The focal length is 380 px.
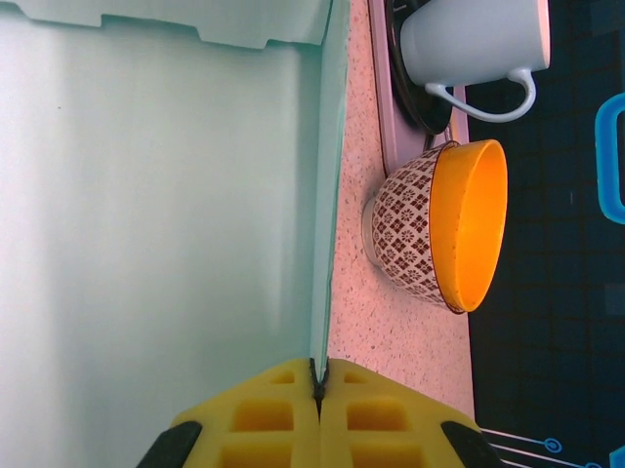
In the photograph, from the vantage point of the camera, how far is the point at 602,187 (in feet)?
1.298

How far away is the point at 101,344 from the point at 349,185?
0.179m

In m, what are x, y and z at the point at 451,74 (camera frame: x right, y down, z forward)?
(0.114, -0.136, 0.315)

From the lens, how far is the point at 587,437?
42.8cm

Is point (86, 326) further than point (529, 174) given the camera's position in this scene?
No

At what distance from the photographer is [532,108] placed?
0.423 metres

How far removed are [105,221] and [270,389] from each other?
9.2 cm

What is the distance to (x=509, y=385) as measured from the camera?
0.469 meters

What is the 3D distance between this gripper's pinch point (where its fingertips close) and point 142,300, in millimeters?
80

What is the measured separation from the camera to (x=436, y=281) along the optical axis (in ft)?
0.718

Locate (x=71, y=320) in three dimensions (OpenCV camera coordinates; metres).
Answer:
(-0.077, 0.026, 0.121)

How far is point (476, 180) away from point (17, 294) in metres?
0.266

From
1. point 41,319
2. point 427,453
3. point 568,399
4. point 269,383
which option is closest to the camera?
point 427,453

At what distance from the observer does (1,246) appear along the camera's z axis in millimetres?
107

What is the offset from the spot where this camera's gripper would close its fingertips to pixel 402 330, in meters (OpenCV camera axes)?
(0.074, 0.043, 0.230)

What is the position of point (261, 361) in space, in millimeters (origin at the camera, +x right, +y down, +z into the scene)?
(-26, 61, 188)

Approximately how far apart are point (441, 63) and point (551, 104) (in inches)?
7.29

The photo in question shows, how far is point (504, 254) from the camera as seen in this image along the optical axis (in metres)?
0.456

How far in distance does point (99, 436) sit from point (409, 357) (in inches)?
10.26

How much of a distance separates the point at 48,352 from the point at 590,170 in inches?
18.95

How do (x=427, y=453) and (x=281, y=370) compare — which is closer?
(x=427, y=453)

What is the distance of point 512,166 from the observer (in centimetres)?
44.1

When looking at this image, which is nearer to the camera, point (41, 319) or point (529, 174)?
point (41, 319)

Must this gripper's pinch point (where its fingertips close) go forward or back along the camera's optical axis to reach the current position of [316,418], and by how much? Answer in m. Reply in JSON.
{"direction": "back", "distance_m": 0.031}

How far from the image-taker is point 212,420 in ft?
0.207

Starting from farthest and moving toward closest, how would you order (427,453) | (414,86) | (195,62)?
1. (414,86)
2. (195,62)
3. (427,453)

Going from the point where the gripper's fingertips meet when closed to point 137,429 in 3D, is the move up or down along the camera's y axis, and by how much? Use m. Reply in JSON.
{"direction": "down", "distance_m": 0.034}
